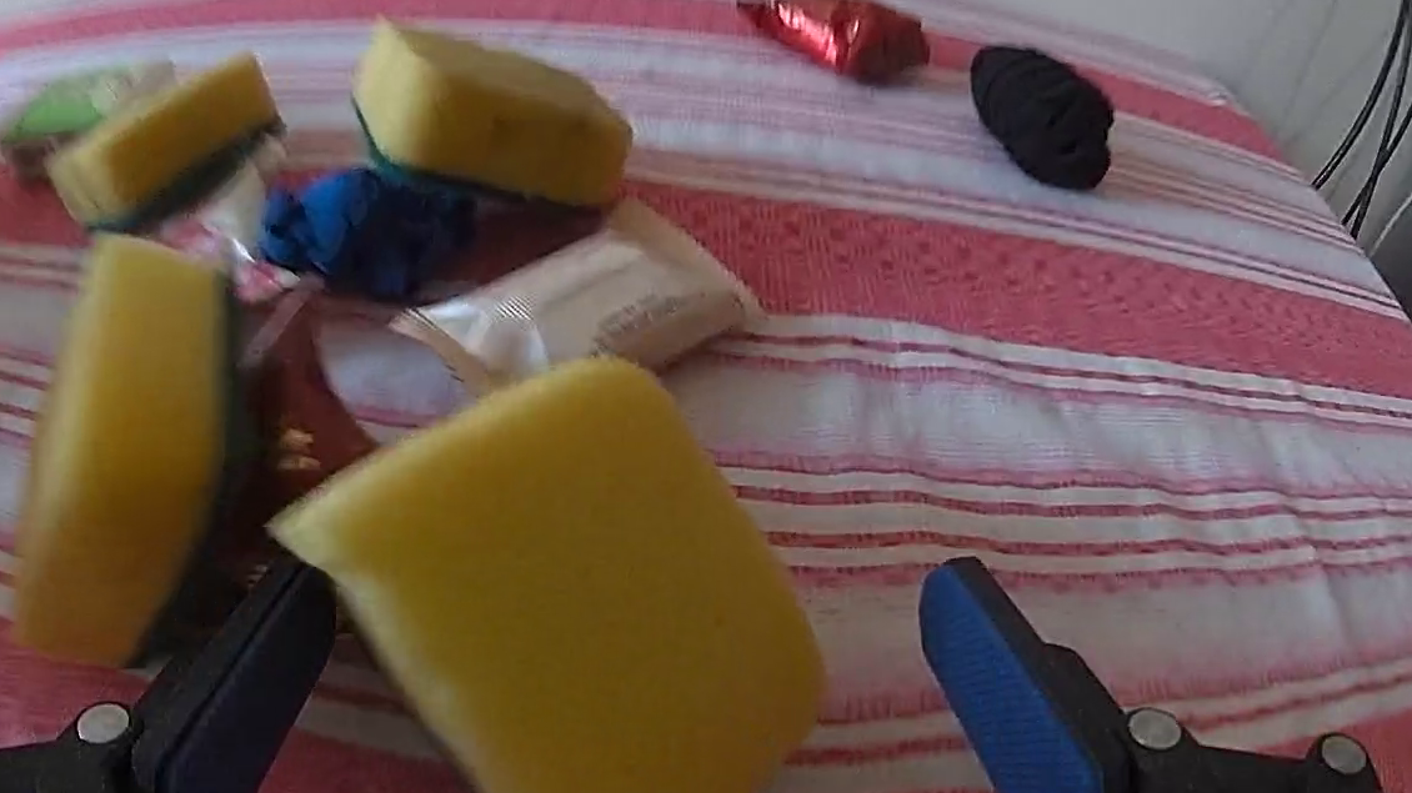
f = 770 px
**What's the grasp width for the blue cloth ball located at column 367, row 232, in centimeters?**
3.1 cm

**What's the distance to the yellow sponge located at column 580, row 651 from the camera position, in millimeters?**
92 mm

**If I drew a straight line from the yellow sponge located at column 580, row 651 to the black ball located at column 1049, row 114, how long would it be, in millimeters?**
245 mm

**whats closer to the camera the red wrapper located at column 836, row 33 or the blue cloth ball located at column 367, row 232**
the blue cloth ball

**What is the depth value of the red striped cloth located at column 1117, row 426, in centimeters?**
17.2 cm

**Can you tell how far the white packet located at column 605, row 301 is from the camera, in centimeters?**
17.2 cm

